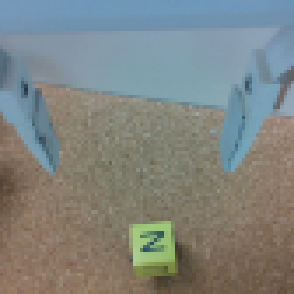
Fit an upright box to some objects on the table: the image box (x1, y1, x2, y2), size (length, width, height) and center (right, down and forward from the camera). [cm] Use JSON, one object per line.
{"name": "yellow letter cube", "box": [130, 220, 178, 276], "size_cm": [3.6, 3.5, 6.8], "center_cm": [0.8, 9.8, 32.9]}

